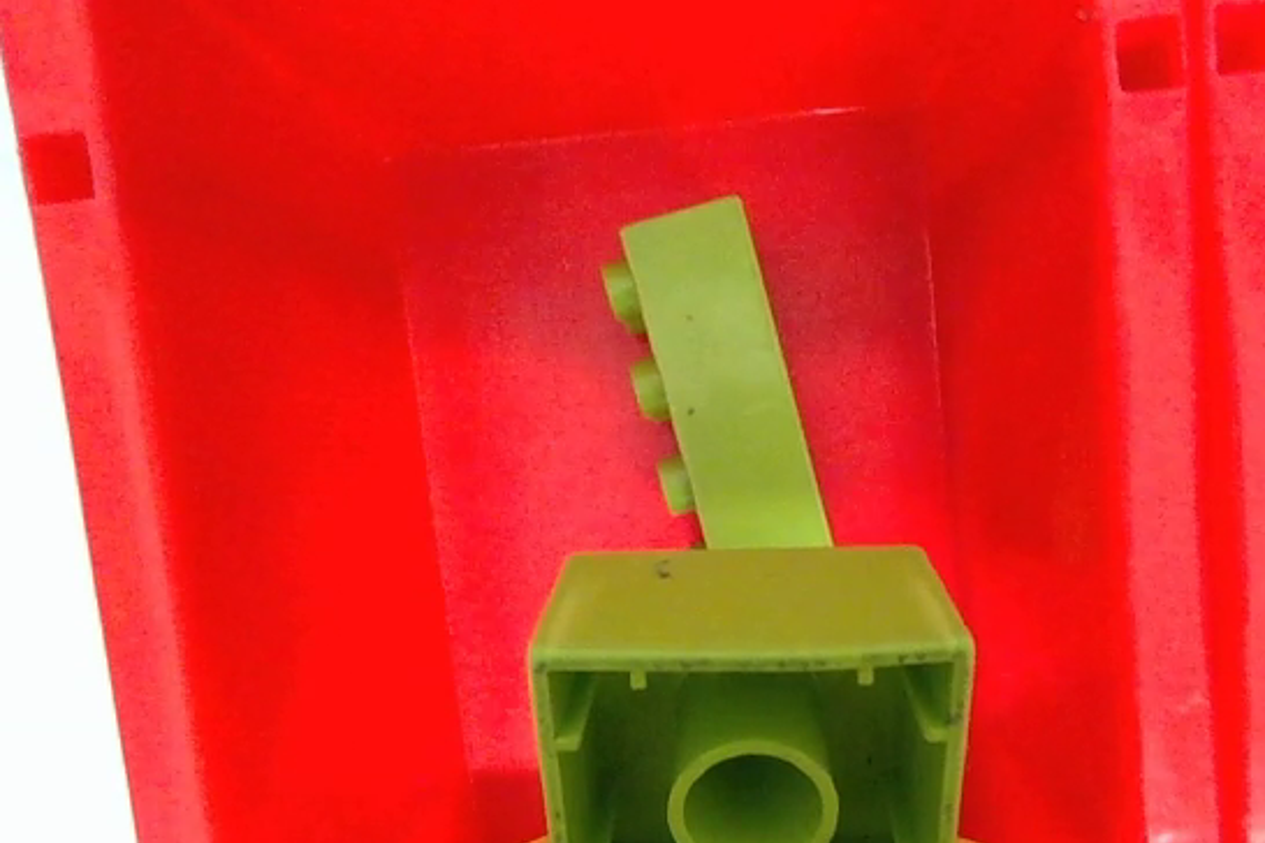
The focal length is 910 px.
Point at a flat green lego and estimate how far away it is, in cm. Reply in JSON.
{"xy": [730, 378], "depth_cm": 13.8}
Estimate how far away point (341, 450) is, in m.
0.136
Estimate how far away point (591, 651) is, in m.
0.070
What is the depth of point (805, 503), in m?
0.139
